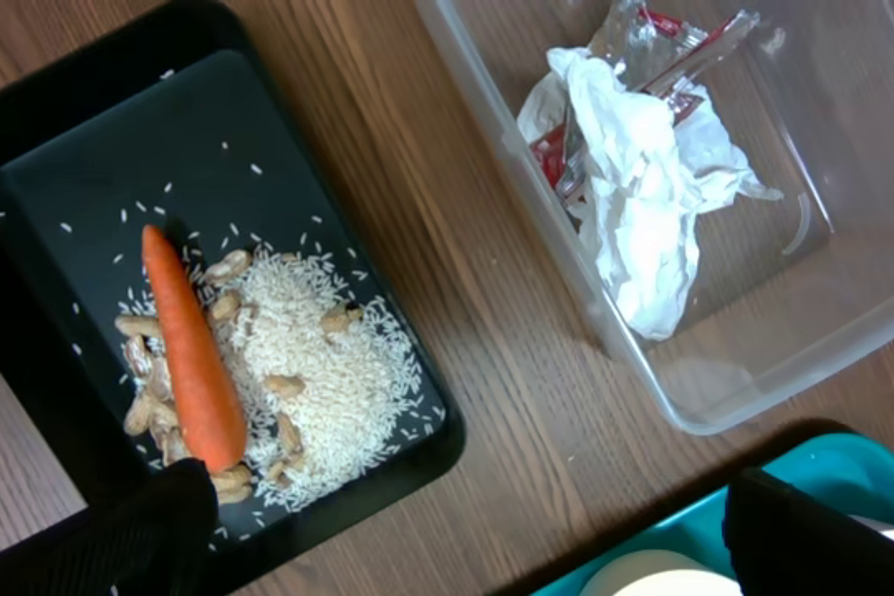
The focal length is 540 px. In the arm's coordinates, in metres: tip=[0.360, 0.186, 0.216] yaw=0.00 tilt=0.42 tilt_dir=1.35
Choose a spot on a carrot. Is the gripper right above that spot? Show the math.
Carrot: at (202, 388)
Going straight down, the gripper lands at: (433, 340)
Gap right in the picture: about -0.120 m
Gap up in the picture: about -0.022 m
Picture right, in the arm's axes = (cos(yaw), sin(yaw)) = (cos(0.00), sin(0.00)) = (1.000, 0.000)
Picture up, in the arm's axes = (-sin(yaw), cos(yaw)) = (0.000, 1.000)
Move = gap right * picture right + gap up * picture up = -0.120 * (1.000, 0.000) + (-0.022) * (0.000, 1.000) = (-0.120, -0.022) m
New position = tip + move = (0.360, 0.186) + (-0.120, -0.022) = (0.240, 0.164) m
Distance to move = sqrt((-0.120)^2 + (-0.022)^2) = 0.122 m
Lined up (within 0.02 m)? 0.122 >= 0.02, so no
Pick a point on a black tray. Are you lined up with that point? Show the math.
Black tray: at (70, 148)
Going straight down, the gripper lands at: (433, 340)
Gap right in the picture: about -0.198 m
Gap up in the picture: about 0.106 m
Picture right, in the arm's axes = (cos(yaw), sin(yaw)) = (cos(0.00), sin(0.00)) = (1.000, 0.000)
Picture up, in the arm's axes = (-sin(yaw), cos(yaw)) = (0.000, 1.000)
Move = gap right * picture right + gap up * picture up = -0.198 * (1.000, 0.000) + 0.106 * (0.000, 1.000) = (-0.198, 0.106) m
New position = tip + move = (0.360, 0.186) + (-0.198, 0.106) = (0.162, 0.292) m
Distance to move = sqrt((-0.198)^2 + 0.106^2) = 0.225 m
Lined up (within 0.02 m)? 0.225 >= 0.02, so no
